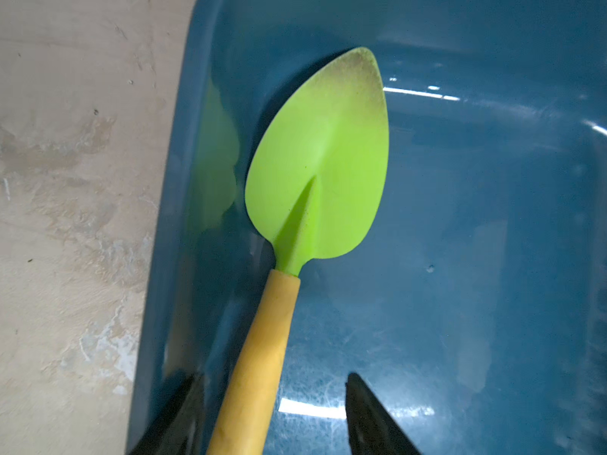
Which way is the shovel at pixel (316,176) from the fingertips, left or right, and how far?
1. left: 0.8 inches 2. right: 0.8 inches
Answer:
2
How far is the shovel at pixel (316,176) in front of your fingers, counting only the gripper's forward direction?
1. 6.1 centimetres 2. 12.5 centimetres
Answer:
1
